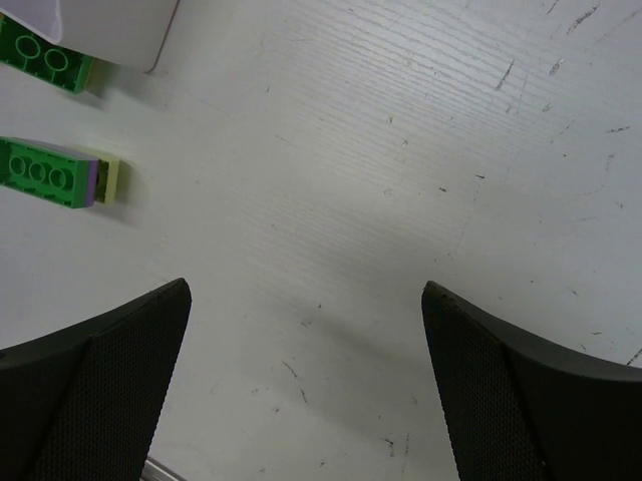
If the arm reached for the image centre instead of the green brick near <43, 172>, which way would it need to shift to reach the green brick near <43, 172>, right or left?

left

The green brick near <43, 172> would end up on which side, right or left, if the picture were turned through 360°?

left

